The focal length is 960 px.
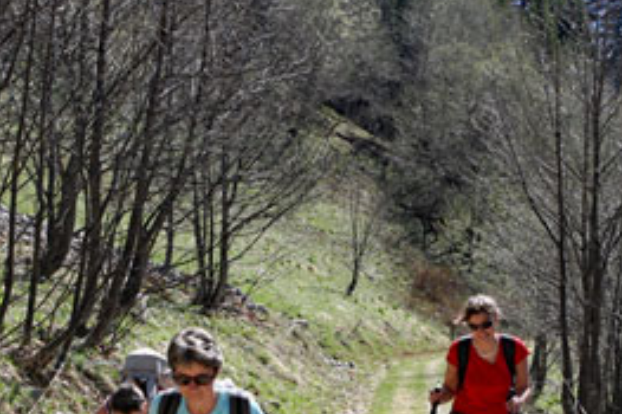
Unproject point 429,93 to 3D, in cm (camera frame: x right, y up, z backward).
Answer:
(698, 660, -5747)

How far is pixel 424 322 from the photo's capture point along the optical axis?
45.2 metres

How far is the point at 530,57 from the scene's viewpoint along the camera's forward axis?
21508 millimetres

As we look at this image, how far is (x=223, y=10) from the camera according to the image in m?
15.9

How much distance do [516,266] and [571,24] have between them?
12.5 meters

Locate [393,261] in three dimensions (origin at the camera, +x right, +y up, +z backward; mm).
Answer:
(4398, -2906, -50880)

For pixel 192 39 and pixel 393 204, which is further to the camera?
pixel 393 204

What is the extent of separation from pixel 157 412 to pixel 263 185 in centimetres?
1931

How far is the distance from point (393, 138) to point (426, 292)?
15.0 m

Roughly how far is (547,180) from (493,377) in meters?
12.6

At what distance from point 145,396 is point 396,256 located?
44.2m

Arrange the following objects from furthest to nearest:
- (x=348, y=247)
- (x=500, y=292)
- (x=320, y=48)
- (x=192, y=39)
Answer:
1. (x=348, y=247)
2. (x=500, y=292)
3. (x=320, y=48)
4. (x=192, y=39)

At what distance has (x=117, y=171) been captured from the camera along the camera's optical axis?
11527mm

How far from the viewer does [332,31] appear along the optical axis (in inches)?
1613

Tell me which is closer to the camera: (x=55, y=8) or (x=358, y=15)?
(x=55, y=8)

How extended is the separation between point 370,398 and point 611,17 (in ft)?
35.6

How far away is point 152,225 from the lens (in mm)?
15045

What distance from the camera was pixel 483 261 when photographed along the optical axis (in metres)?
38.5

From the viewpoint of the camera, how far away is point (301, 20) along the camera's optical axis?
28170mm

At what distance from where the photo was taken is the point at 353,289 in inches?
1634

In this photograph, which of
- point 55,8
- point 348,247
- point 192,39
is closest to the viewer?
point 55,8

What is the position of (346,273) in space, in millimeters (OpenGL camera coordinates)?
(1643, -3070, -44213)

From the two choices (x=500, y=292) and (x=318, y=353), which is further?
(x=500, y=292)
